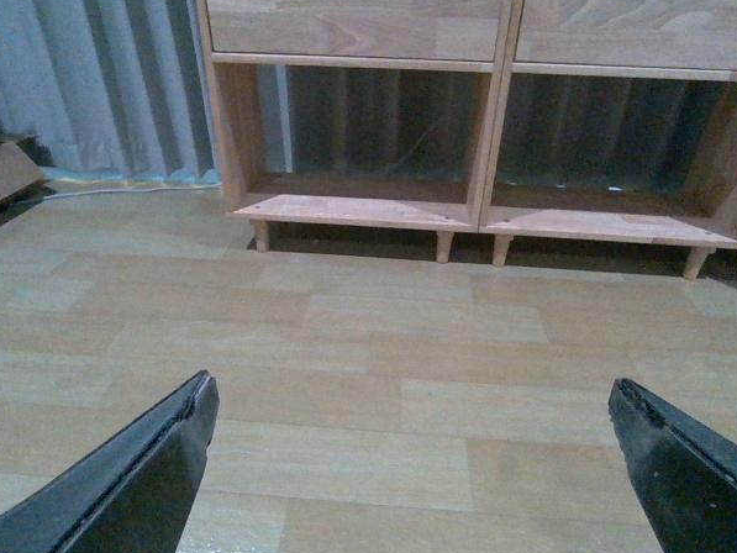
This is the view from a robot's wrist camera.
**What's nearer the camera in this picture, the spot at [622, 388] or the spot at [651, 216]?**
The spot at [622, 388].

**Give me the range from the camera to the spot at [724, 482]. Answer in inches.**
2.8 inches.

**Which one's nearer, the spot at [51, 458] or the spot at [221, 43]?**
The spot at [51, 458].

